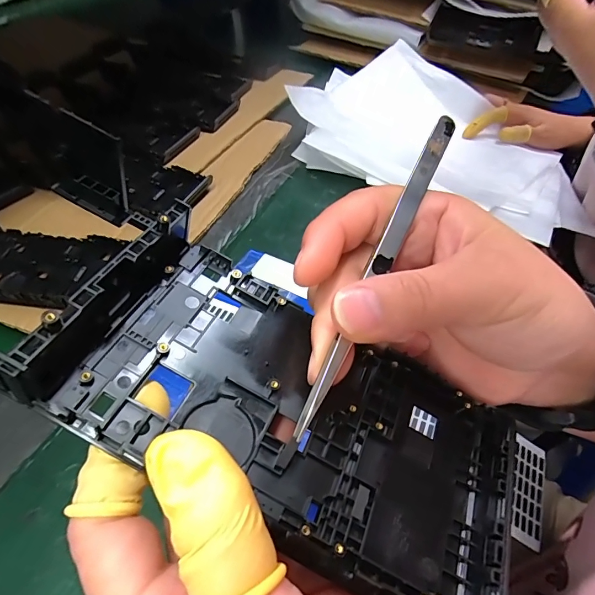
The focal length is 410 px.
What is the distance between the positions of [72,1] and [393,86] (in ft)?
3.203

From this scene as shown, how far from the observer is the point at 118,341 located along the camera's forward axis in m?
0.125

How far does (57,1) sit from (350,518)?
1322 mm

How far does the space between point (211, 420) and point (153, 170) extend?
37.5 centimetres

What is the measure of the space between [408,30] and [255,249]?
53.1 centimetres

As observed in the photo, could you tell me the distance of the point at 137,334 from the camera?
129 millimetres

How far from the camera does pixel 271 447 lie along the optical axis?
0.121 meters

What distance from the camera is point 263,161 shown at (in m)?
0.467

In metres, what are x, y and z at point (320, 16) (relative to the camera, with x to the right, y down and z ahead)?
(0.039, -0.480, 0.695)

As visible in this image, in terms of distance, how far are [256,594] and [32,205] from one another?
453mm

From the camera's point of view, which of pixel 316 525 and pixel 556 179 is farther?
pixel 556 179

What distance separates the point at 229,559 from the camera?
0.264 ft

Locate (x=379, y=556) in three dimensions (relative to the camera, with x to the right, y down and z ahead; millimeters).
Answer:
(23, 73, 114)

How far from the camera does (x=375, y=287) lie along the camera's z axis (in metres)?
0.122

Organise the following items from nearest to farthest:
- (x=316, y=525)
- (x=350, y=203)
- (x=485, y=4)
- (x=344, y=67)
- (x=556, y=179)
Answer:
(x=316, y=525) → (x=350, y=203) → (x=556, y=179) → (x=485, y=4) → (x=344, y=67)

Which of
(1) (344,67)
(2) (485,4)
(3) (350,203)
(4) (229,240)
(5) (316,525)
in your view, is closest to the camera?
(5) (316,525)

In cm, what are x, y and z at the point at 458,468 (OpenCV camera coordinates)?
(5.6, 5.9, 14.0)

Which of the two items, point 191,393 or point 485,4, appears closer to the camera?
point 191,393

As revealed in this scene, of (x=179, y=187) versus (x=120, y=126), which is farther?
(x=120, y=126)

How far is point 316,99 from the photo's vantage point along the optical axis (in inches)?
19.01

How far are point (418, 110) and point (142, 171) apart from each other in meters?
0.365

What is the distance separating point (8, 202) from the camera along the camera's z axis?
40.9 centimetres

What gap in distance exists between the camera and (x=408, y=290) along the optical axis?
0.394ft
